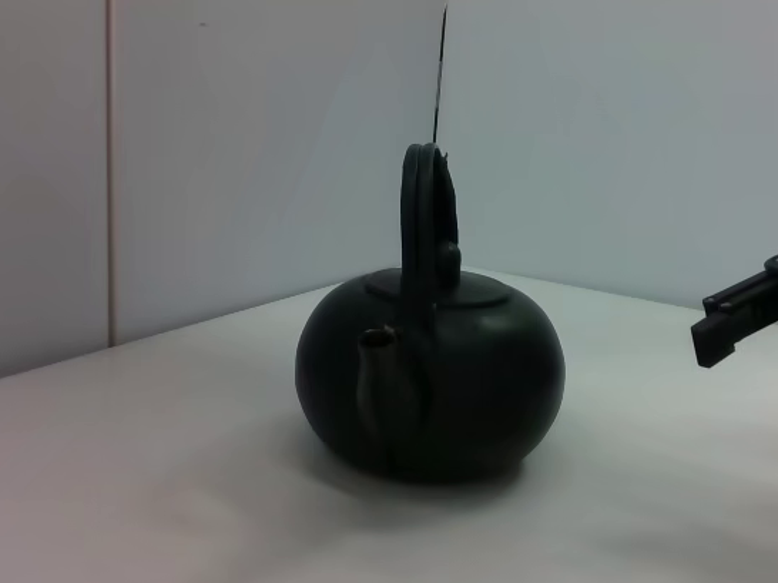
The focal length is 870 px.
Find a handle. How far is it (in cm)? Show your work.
Pixel: (431, 257)
Endpoints: (431, 144), (431, 329)
Apparent span = 329 − 144 = 185 px
True span ≈ 8.8 cm
Distance = focal length × true span ÷ apparent span = 870 × 8.8 ÷ 185 = 41.4 cm
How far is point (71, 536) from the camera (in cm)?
34.3
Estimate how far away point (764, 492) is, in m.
0.427
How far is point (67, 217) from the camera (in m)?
0.519
